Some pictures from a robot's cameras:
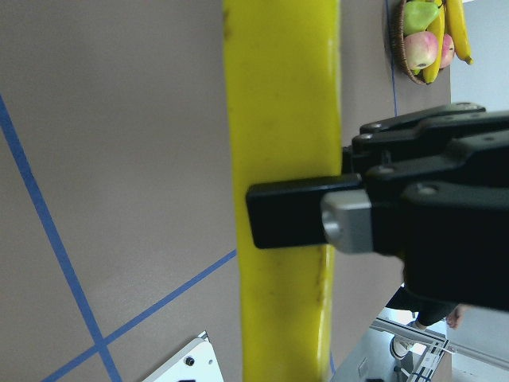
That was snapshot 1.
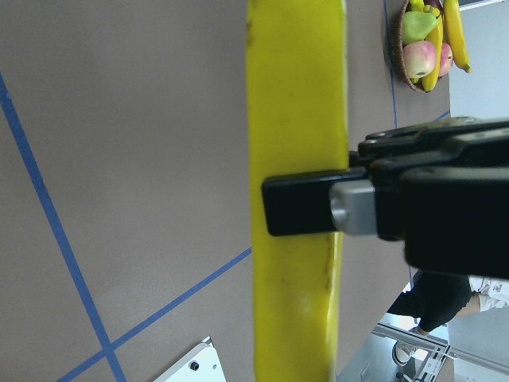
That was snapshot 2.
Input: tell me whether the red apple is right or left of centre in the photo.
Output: right
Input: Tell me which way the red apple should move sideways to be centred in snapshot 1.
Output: left
